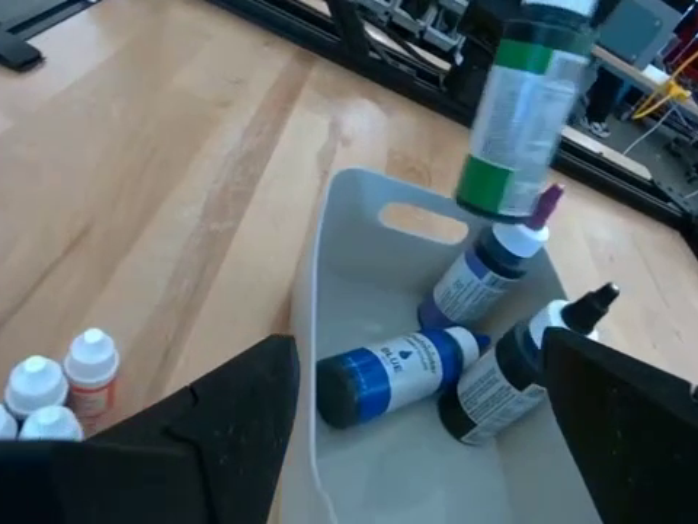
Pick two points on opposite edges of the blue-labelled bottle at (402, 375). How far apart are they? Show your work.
Actual size ≈ 3.3 cm
Edges: (391, 340), (412, 402)
Size in pixels = √((412 - 391)² + (402 - 340)²) = 65 px
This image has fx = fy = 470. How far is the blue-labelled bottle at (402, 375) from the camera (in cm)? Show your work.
Distance = focal length · actual size / size in pixels = 470 · 3.3 / 65 = 23.9 cm
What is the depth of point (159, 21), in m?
0.42
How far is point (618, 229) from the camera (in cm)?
56.0
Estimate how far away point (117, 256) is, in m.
0.25
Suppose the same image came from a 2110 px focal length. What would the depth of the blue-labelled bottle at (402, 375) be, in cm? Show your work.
Distance = focal length · actual size / size in pixels = 2110 · 3.3 / 65 = 107.1 cm
